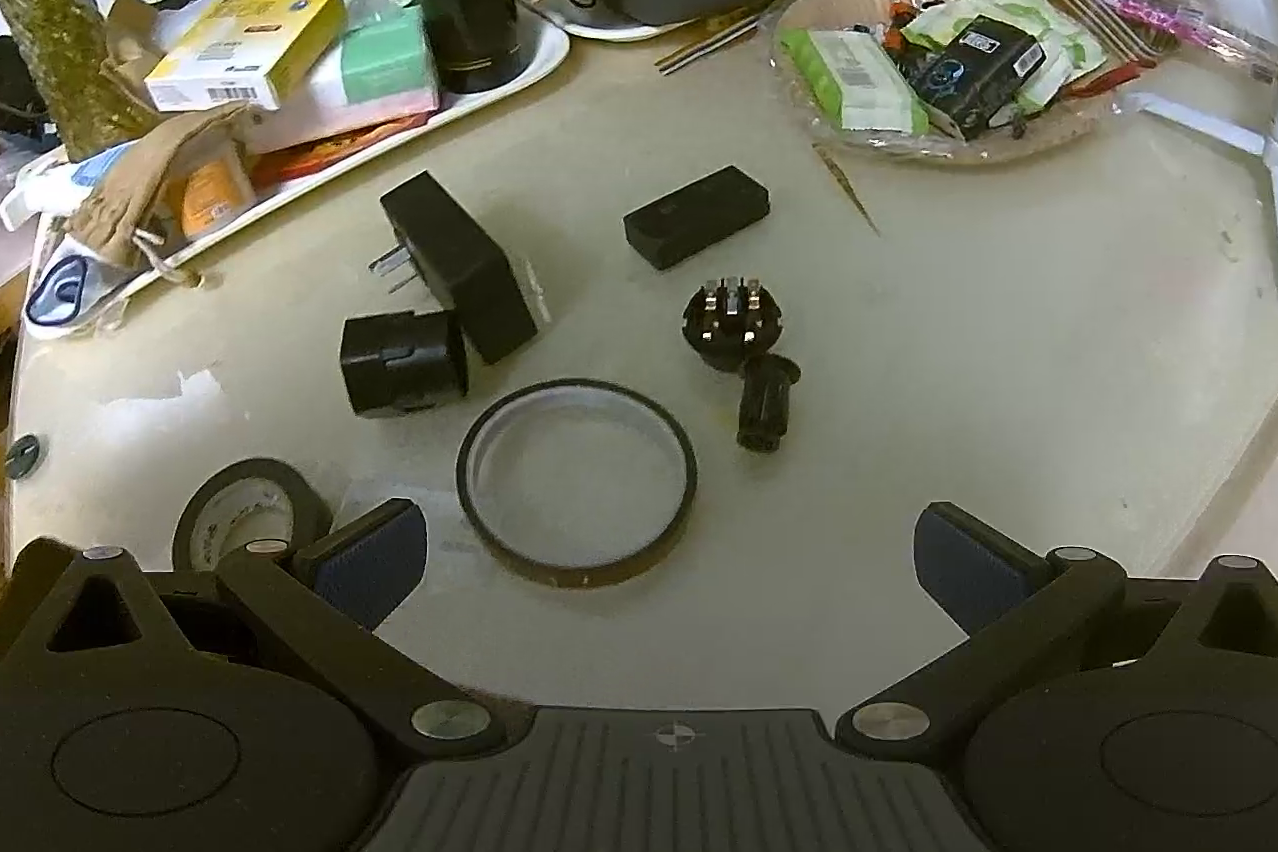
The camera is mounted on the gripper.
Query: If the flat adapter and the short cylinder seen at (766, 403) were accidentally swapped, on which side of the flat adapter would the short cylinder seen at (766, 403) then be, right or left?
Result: Left.
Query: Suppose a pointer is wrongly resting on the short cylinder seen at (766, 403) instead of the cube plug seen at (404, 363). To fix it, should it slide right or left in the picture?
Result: Left.
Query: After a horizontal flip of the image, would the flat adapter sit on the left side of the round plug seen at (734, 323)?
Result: No.
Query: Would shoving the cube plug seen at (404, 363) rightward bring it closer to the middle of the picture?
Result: Yes.
